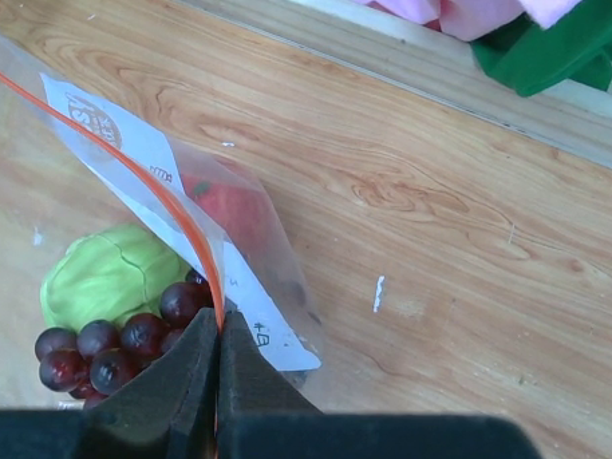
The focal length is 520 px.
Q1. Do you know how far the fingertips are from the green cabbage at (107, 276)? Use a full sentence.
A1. The green cabbage at (107, 276) sits 12.1 cm from the gripper's fingertips.

